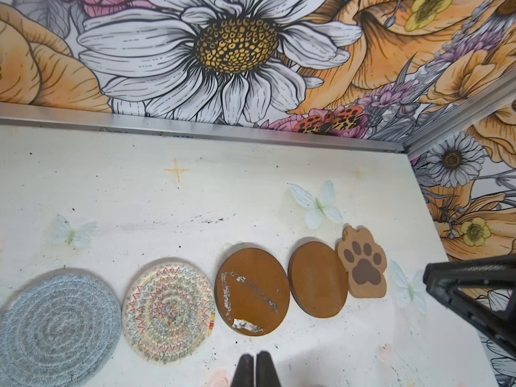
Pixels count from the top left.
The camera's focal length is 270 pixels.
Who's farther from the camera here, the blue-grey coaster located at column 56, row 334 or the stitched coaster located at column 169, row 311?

The stitched coaster

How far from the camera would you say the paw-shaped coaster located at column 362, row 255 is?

48.0cm

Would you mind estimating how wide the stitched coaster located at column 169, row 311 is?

10.2cm

